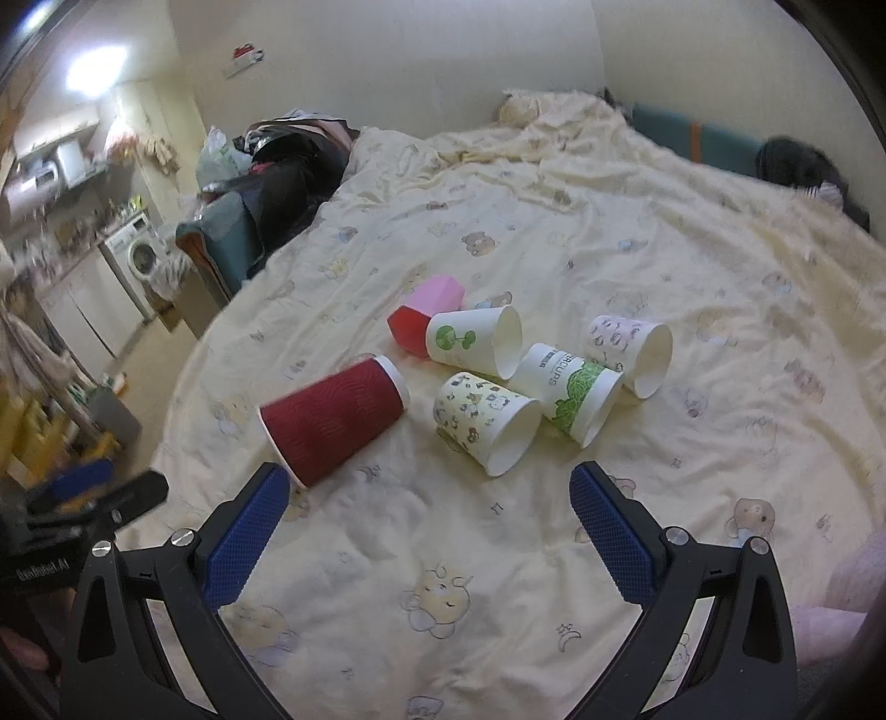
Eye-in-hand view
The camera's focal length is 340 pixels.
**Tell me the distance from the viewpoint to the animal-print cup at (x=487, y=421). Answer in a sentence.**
The camera is 24.1 cm from the animal-print cup at (x=487, y=421).

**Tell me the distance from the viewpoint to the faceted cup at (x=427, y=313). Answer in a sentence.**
The camera is 35.2 cm from the faceted cup at (x=427, y=313).

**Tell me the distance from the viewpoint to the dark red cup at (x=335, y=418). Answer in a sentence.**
The camera is 27.4 cm from the dark red cup at (x=335, y=418).

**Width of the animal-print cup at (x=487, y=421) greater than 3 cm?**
Yep.

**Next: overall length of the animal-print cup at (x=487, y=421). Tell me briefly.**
Best guess, 8.7 cm.

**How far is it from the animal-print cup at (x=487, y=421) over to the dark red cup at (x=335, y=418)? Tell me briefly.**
Somewhere around 12.4 cm.

